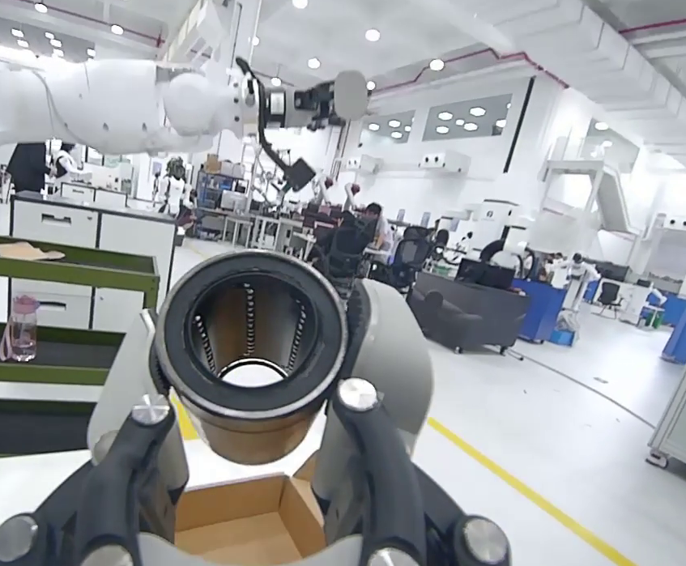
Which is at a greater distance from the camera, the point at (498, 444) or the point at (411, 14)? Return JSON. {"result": "point at (411, 14)"}
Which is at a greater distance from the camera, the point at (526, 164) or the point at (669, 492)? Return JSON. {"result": "point at (526, 164)"}
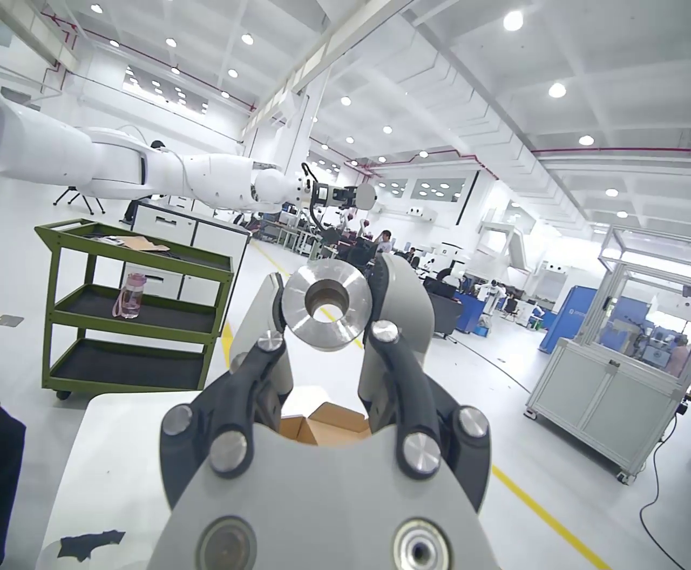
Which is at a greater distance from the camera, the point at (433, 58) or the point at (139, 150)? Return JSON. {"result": "point at (433, 58)"}
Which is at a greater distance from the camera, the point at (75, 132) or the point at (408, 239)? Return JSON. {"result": "point at (408, 239)"}
